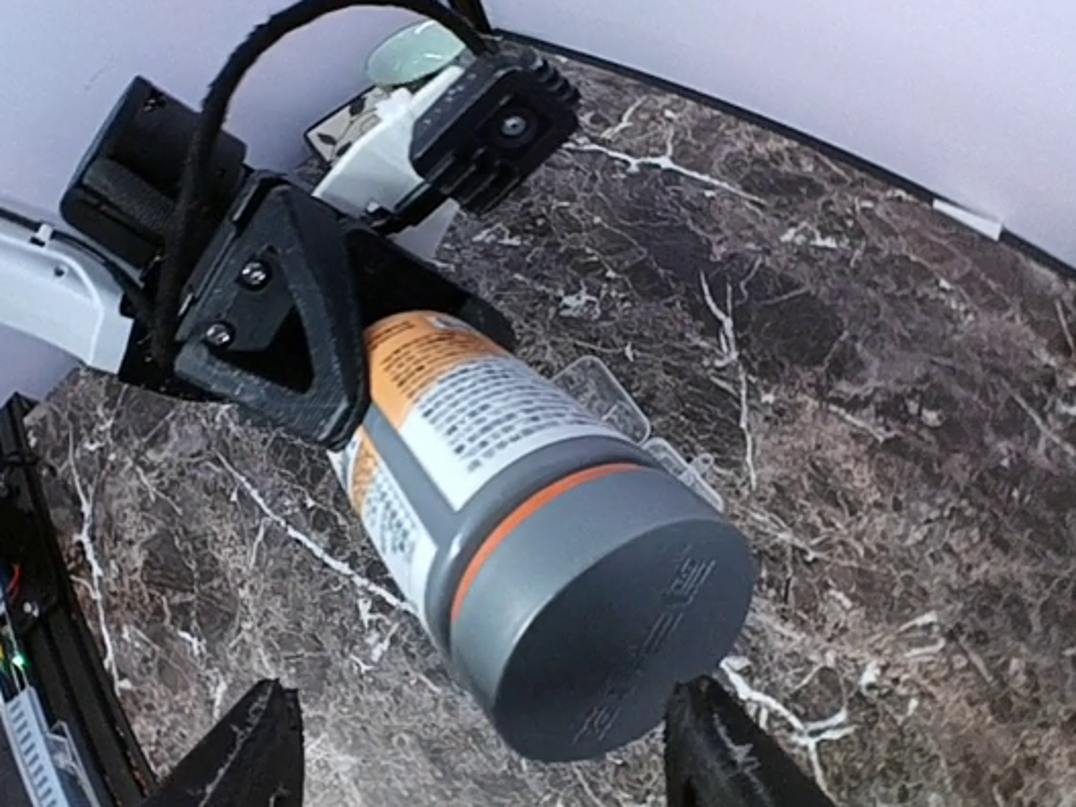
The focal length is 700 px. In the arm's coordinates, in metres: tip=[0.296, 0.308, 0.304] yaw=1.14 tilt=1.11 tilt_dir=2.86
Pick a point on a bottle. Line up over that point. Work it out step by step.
Bottle: pixel (578, 585)
Spot straight below the gripper: (489, 718)
Offset right in the image ≈ 0.017 m
Offset up in the image ≈ 0.016 m
Image right, in the arm's axes = (cos(yaw), sin(yaw)) = (cos(1.14), sin(1.14)) = (0.418, 0.909)
Image up, in the arm's axes = (-sin(yaw), cos(yaw)) = (-0.909, 0.418)
Move = offset right · image right + offset up · image up = 0.017 · (0.418, 0.909) + 0.016 · (-0.909, 0.418) = (-0.007, 0.022) m
New position = tip + move = (0.296, 0.308) + (-0.007, 0.022) = (0.289, 0.330) m
Length of the move = √((-0.007)² + 0.022²) = 0.023 m
Lined up before moving (within 0.02 m)? 0.023 ≥ 0.02, so no
